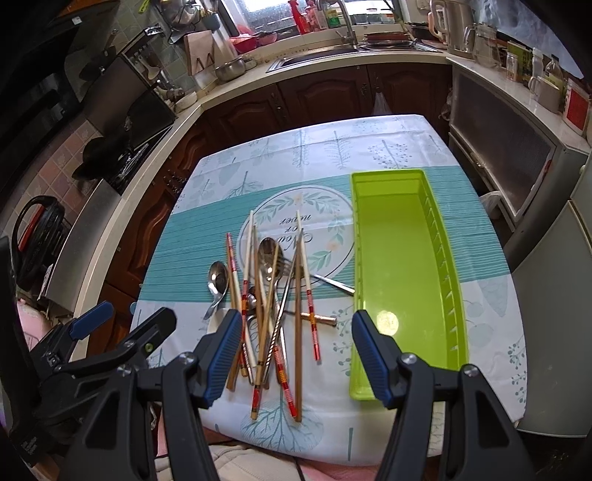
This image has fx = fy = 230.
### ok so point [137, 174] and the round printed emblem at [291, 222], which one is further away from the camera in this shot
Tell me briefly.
Point [137, 174] is farther.

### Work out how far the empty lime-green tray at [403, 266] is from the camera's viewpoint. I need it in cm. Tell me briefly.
The camera is 26.7 centimetres from the empty lime-green tray at [403, 266].

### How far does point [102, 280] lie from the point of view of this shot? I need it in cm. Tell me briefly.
Roughly 37.7 centimetres.

